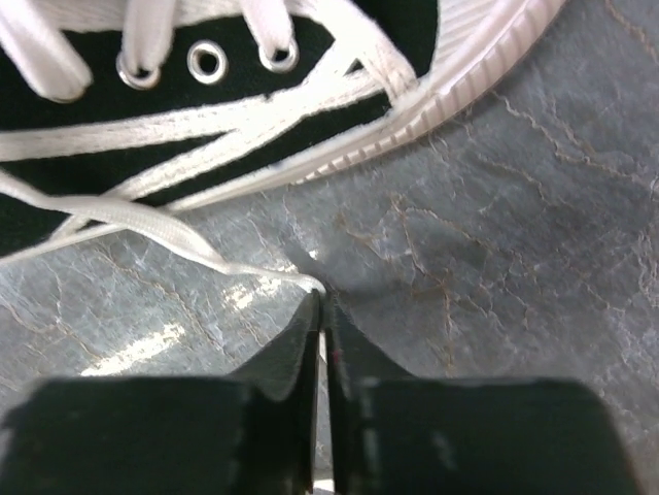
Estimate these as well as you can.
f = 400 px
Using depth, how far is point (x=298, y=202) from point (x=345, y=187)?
About 1.8cm
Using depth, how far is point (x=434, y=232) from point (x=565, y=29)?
About 7.0cm
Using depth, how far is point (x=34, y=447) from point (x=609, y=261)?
About 15.5cm
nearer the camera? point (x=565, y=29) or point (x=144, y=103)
Point (x=144, y=103)
